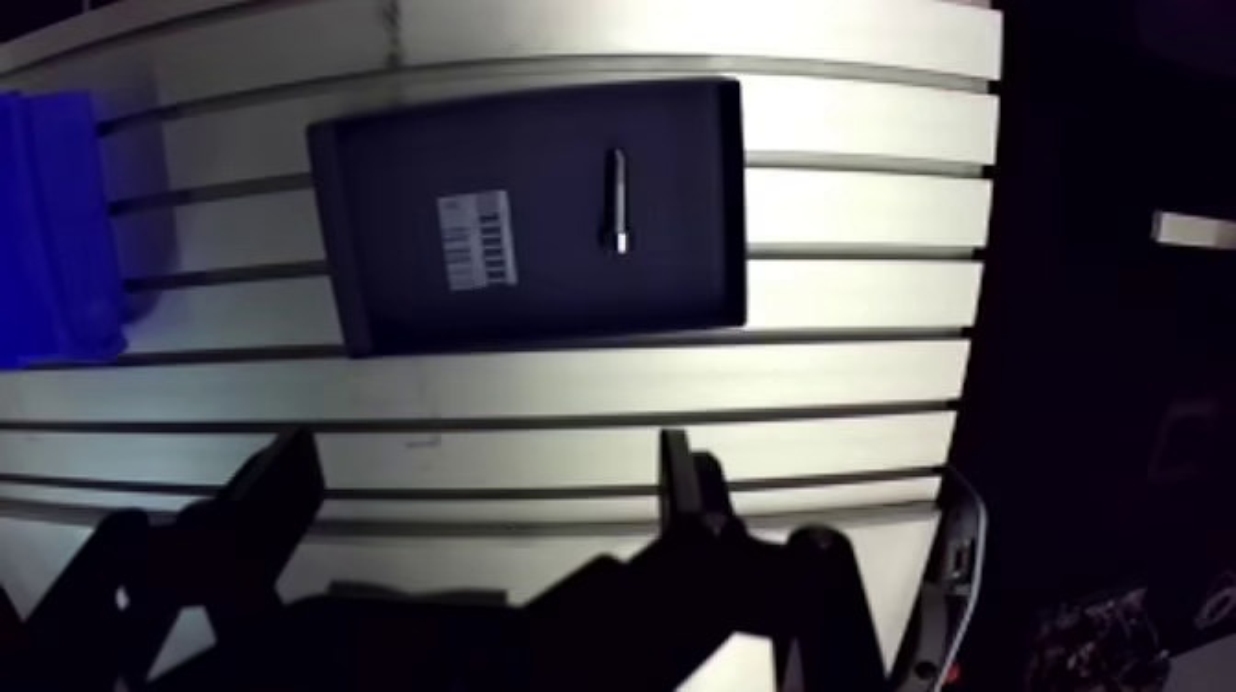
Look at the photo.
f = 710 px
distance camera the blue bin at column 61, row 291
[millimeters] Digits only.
297
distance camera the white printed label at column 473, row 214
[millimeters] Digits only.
350
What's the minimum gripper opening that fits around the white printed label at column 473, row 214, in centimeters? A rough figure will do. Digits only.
4
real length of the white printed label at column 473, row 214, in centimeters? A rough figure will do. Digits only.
5
